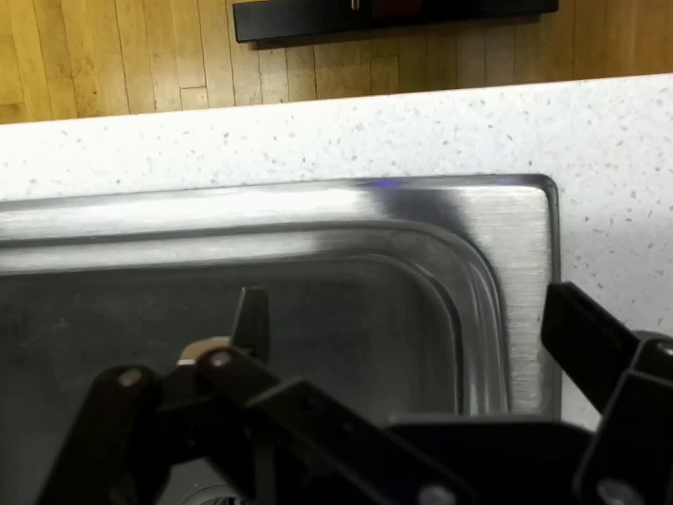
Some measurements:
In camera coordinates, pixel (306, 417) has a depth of 3.4 inches.
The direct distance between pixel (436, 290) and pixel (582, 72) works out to 39.8 inches.
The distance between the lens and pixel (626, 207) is 10.2 inches.
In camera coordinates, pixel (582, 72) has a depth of 42.8 inches.
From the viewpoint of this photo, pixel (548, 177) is 10.1 inches away.
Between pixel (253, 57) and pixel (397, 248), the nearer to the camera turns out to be pixel (397, 248).
